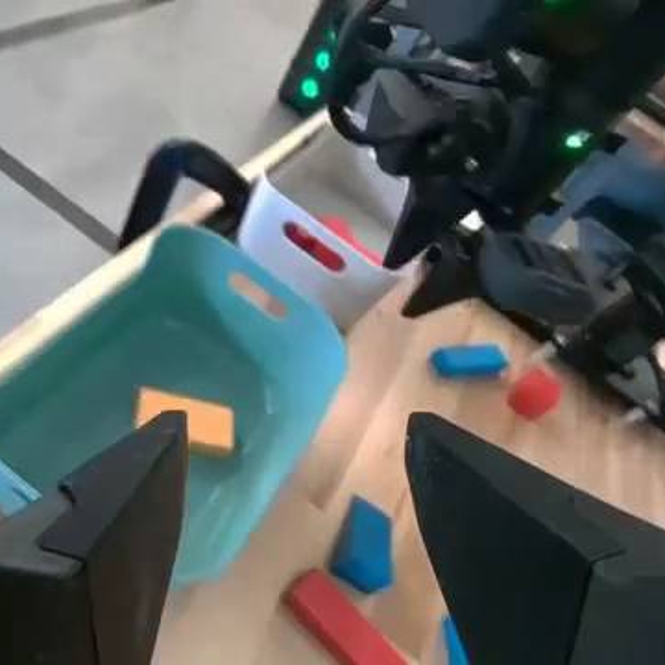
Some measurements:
Q: Please determine whether the orange block @ (209, 416) exceeds 50 cm in straight-line distance from the gripper's fingertips.
A: no
Q: Does the teal bin @ (178, 335) appear to the left of the jaws?
A: yes
Q: Would the fingertips go beyond being level with the teal bin @ (178, 335) if the gripper moved 10 cm the way it points?
A: no
